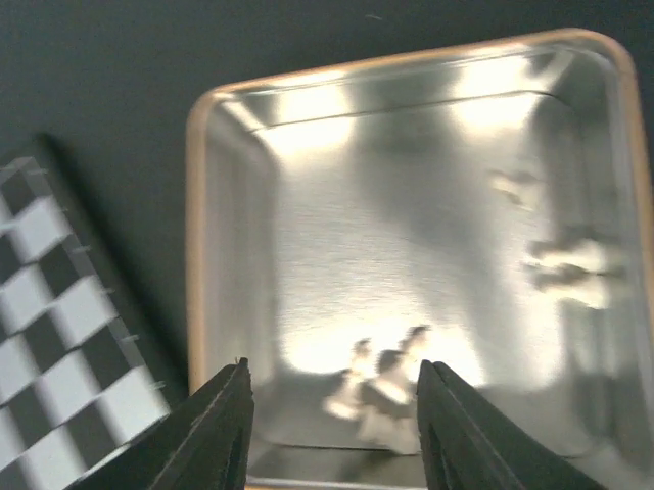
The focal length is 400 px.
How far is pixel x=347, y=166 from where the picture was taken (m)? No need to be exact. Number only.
0.23
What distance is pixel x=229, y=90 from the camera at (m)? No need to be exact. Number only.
0.19
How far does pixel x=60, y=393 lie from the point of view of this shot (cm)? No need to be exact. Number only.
24
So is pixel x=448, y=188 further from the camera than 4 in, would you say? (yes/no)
Yes
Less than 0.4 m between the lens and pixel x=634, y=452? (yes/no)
Yes
